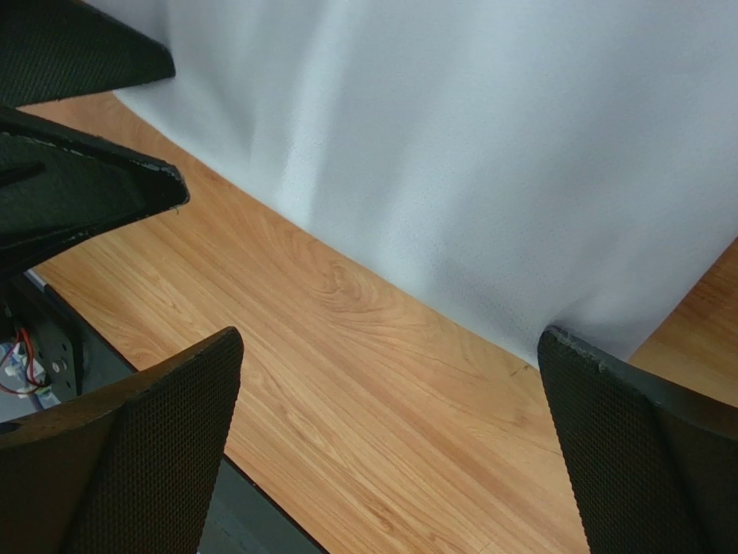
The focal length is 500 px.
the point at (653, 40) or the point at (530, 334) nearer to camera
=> point at (653, 40)
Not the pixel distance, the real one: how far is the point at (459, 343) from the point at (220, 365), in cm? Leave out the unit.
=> 8.2
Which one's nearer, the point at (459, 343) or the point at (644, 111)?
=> point at (644, 111)
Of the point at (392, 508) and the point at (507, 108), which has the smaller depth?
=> point at (507, 108)
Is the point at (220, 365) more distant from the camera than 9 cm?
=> yes
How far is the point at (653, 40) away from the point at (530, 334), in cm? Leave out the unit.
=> 8.2
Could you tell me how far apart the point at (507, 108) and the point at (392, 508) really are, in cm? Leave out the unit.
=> 18.2
